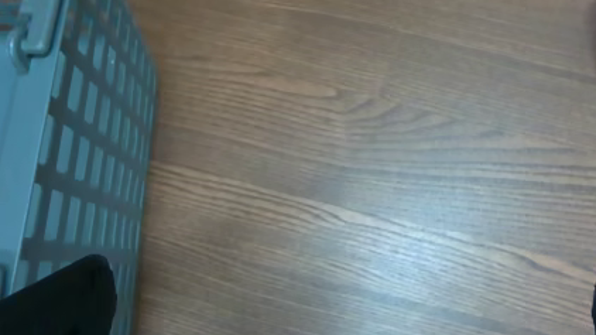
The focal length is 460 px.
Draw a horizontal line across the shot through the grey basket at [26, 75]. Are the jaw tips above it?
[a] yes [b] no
b
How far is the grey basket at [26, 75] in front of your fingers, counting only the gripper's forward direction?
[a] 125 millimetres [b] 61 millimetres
a
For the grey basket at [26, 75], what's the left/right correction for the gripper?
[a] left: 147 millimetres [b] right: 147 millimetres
a
